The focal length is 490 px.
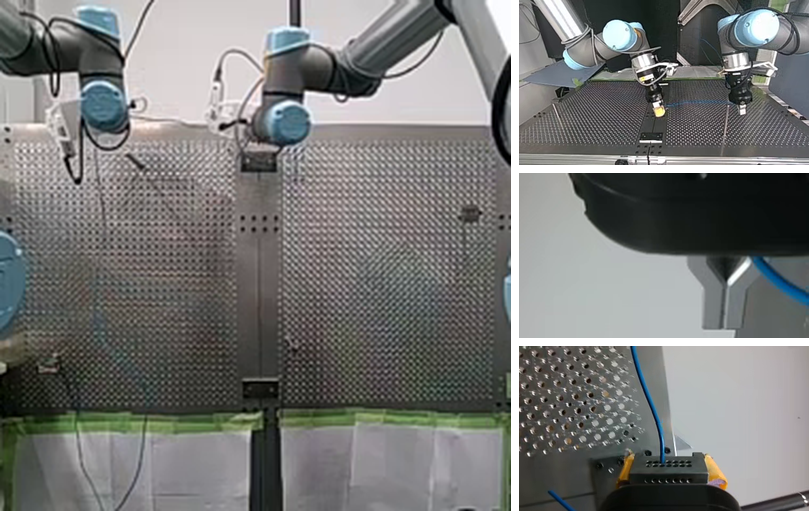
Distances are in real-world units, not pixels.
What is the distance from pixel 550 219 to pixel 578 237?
49 mm

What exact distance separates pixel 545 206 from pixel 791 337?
0.29m

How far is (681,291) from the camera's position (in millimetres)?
380

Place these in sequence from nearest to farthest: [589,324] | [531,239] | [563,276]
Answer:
[589,324] < [563,276] < [531,239]

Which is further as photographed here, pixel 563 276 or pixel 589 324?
pixel 563 276

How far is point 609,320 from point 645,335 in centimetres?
3.4

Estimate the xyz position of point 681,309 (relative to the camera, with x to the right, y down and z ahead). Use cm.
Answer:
(1.3, 4.0, 36.9)

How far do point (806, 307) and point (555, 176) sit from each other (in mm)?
313

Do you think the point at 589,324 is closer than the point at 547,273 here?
Yes

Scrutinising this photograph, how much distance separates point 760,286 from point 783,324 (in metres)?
0.04

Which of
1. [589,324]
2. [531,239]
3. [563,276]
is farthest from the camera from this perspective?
[531,239]

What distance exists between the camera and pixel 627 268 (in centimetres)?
41.1

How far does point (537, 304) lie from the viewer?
41.3 centimetres

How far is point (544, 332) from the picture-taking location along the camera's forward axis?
1.281ft

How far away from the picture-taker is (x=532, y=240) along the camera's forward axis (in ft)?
1.56

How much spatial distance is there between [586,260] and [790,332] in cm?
18.9

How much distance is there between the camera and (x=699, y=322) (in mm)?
358

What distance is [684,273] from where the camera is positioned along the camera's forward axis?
0.39m

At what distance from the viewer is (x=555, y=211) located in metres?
0.49

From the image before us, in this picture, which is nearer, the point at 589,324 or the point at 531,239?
the point at 589,324

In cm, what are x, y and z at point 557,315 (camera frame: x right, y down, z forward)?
(-8.5, 4.8, 39.8)

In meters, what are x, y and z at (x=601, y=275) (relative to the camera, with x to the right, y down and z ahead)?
(-0.052, 0.016, 0.414)

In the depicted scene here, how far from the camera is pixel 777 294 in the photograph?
0.35m
